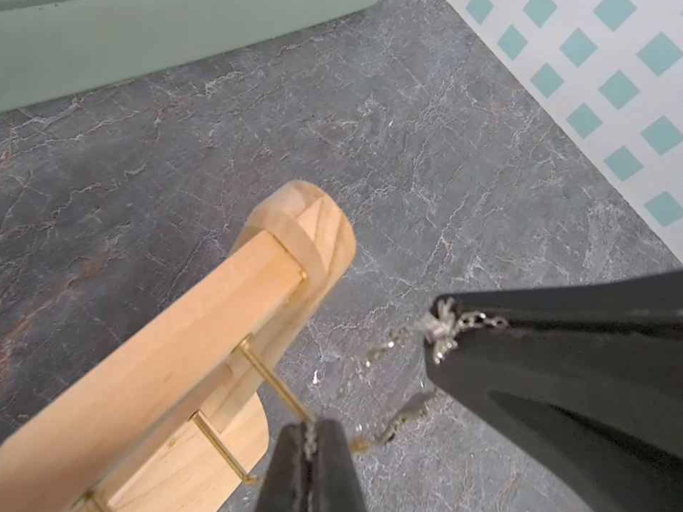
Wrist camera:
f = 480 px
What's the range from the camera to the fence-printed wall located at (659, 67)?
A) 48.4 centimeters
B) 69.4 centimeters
A) 48.4 centimeters
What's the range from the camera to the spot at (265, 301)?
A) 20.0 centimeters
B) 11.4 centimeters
B) 11.4 centimeters
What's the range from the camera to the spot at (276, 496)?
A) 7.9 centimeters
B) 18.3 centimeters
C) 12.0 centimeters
A) 7.9 centimeters
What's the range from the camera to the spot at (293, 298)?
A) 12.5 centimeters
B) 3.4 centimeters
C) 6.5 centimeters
A) 12.5 centimeters
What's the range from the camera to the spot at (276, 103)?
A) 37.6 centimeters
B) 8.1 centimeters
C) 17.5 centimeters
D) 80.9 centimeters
A) 37.6 centimeters
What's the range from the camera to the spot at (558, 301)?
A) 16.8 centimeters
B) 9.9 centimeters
B) 9.9 centimeters
